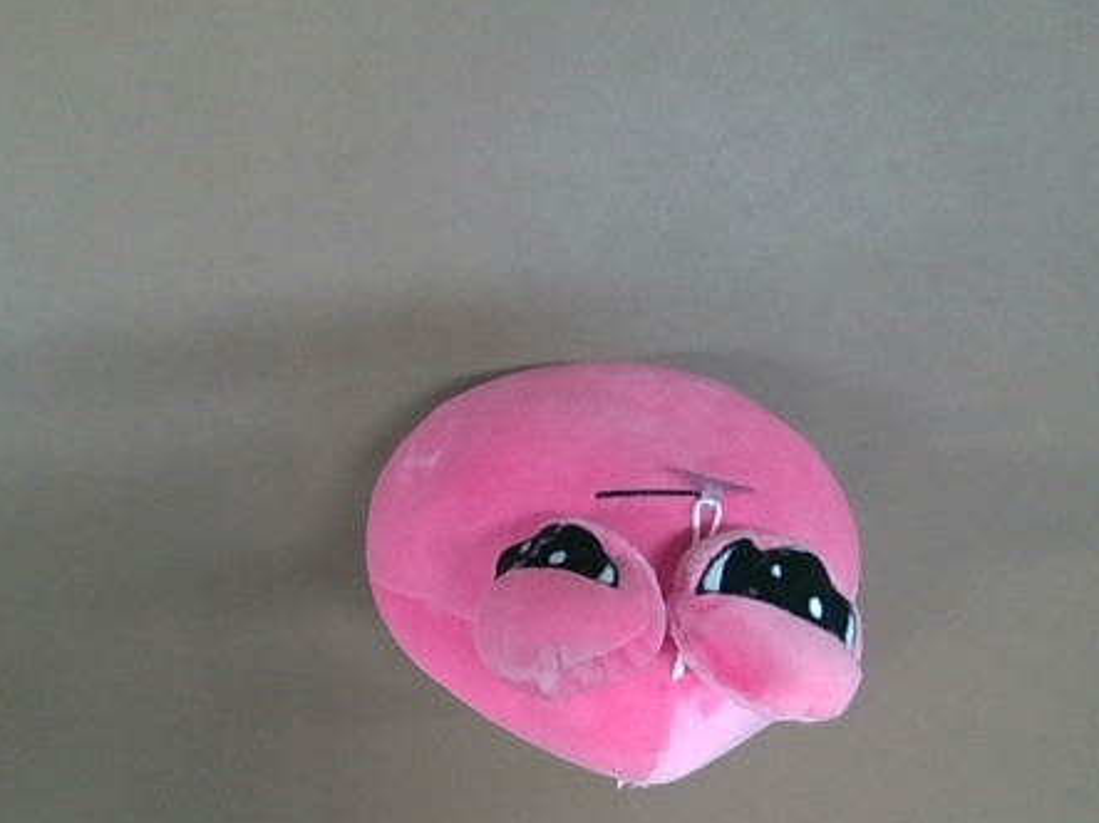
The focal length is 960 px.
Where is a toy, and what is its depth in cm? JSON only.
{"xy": [616, 554], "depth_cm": 27.3}
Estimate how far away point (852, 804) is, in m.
0.477
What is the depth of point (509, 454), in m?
0.320
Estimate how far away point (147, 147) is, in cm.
39.5
